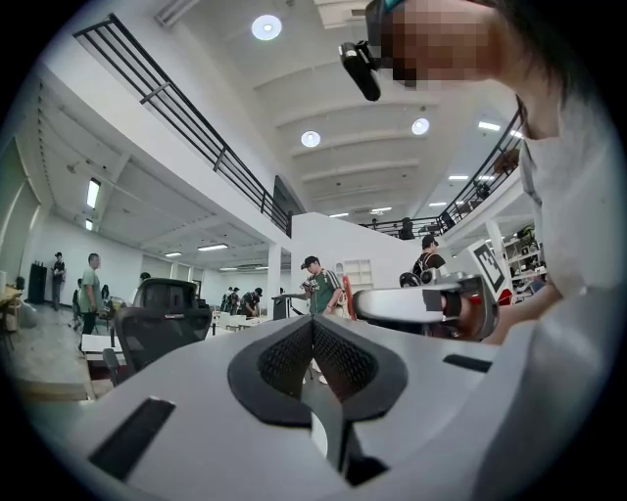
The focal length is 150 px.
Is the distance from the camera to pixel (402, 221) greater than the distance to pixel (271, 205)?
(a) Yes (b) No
a
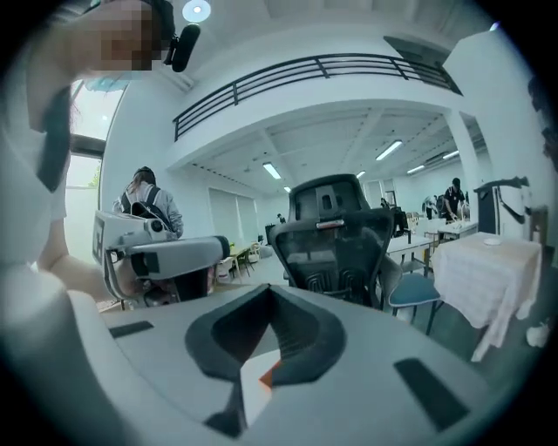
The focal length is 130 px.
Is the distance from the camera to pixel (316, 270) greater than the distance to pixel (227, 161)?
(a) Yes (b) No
b
